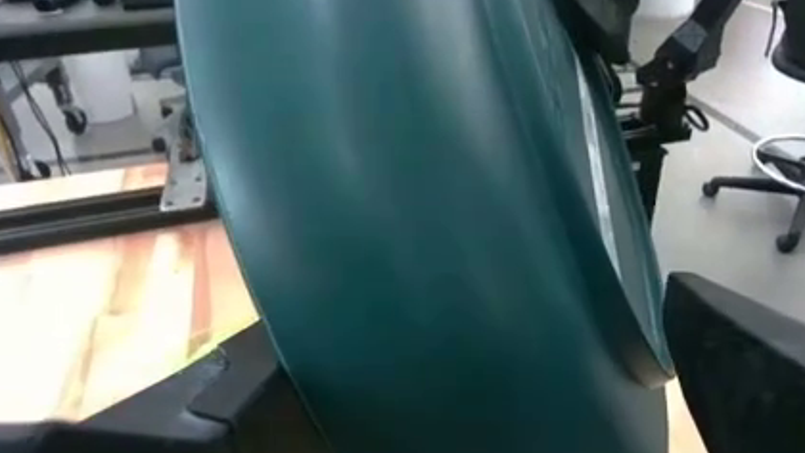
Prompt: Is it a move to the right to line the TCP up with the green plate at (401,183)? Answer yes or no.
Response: no

